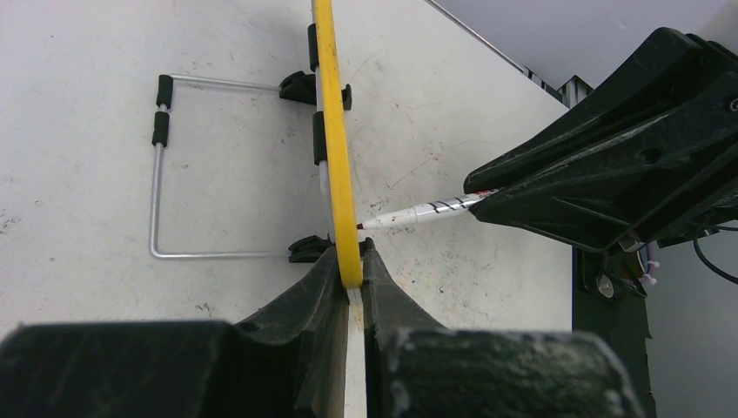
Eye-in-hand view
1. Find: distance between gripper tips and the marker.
I'd put it at 6.9 cm.
